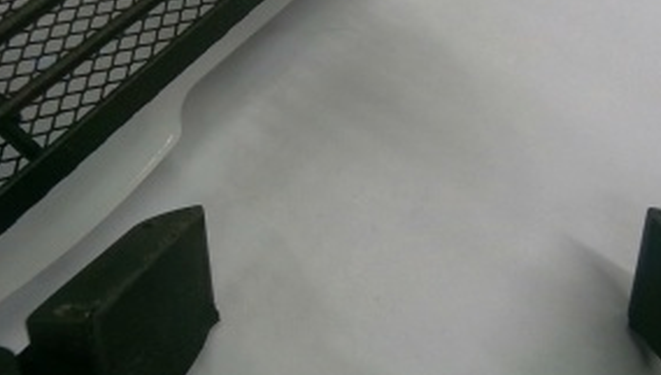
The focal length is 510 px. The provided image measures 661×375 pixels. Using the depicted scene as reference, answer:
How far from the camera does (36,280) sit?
0.111 m

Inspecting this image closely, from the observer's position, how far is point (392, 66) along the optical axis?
13.2 centimetres

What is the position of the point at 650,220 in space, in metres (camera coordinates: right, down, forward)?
(0.052, 0.005, 0.078)

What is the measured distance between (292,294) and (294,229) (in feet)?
0.048

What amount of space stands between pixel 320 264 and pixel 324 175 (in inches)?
0.85

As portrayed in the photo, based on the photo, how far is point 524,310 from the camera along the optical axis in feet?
0.321

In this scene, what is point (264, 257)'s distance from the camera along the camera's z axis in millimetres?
109

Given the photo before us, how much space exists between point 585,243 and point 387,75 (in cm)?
6.3

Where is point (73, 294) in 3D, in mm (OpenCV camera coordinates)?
(-31, 13, 64)

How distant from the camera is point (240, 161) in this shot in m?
0.121

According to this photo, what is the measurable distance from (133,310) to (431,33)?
0.105 metres

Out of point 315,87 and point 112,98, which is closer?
point 112,98

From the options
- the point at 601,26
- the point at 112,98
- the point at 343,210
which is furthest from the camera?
the point at 601,26

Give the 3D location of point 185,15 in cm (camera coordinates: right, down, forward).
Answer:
(-3.8, -4.6, 14.0)

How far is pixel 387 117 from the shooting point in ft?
0.407

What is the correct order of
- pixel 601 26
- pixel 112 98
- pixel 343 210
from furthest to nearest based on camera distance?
pixel 601 26
pixel 343 210
pixel 112 98

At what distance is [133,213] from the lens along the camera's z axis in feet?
0.384

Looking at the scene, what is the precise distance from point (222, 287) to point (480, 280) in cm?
5.3

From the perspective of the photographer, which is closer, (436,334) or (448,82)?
(436,334)

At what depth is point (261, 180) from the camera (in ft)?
0.389

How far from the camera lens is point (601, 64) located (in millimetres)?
127

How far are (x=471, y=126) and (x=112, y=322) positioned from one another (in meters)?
0.089

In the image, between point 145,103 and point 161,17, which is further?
point 161,17
